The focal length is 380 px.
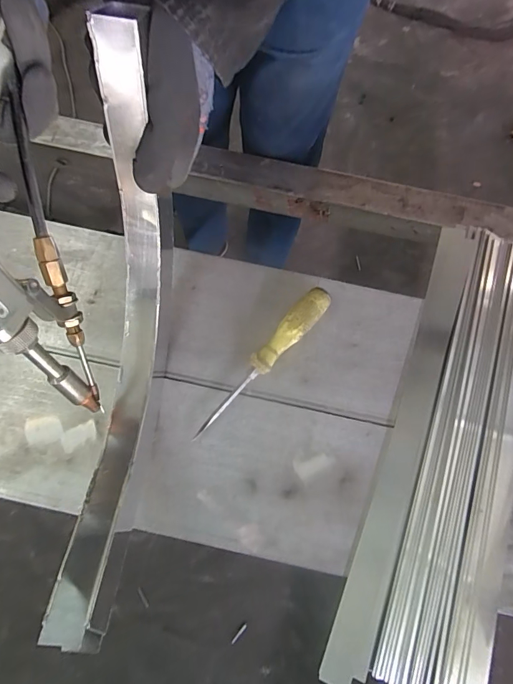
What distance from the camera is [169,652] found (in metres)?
0.86

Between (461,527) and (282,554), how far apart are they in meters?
0.18

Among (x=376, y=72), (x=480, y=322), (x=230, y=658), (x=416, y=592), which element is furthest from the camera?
(x=376, y=72)

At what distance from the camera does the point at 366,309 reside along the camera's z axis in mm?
426

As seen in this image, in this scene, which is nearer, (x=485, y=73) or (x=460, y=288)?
(x=460, y=288)

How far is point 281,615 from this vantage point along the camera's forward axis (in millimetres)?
906

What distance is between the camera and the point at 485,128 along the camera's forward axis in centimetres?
126.6

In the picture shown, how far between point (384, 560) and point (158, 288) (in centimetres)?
33.8

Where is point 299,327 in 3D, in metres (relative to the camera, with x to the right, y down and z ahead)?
(0.045, -0.015, 0.392)

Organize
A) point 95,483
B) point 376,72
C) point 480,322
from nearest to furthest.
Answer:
1. point 95,483
2. point 480,322
3. point 376,72

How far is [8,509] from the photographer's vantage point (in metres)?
0.93

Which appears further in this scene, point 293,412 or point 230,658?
point 230,658

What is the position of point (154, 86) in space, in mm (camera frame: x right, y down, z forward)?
(-68, -171, 253)

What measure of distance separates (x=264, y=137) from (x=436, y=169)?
0.88 m

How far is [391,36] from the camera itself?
1.33 m

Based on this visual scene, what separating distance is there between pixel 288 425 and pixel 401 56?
1513 mm

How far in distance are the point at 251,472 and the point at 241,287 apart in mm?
203

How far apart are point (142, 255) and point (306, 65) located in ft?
1.17

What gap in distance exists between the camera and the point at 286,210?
63.9cm

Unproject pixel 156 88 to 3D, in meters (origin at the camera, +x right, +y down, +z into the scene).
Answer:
(-0.067, -0.170, 0.253)

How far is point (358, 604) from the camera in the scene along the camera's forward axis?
350 millimetres

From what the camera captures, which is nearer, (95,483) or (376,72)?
(95,483)

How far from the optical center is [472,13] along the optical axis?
1357 millimetres
